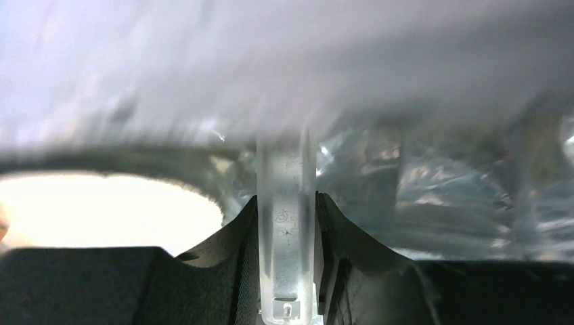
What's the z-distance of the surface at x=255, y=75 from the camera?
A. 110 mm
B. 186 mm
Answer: B
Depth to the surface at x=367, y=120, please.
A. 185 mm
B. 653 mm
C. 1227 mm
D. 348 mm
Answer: A
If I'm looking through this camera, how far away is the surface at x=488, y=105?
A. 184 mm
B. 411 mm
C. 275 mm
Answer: A
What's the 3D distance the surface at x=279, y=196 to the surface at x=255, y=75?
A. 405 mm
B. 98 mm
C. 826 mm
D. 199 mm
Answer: B
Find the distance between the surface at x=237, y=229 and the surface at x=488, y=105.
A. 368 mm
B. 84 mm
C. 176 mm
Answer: C
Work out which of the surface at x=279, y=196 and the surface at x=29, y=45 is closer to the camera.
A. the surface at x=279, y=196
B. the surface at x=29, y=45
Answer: A
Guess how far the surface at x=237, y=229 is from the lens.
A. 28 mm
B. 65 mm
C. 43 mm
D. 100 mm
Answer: D
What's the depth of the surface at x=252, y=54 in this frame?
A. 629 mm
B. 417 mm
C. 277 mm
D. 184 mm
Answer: D
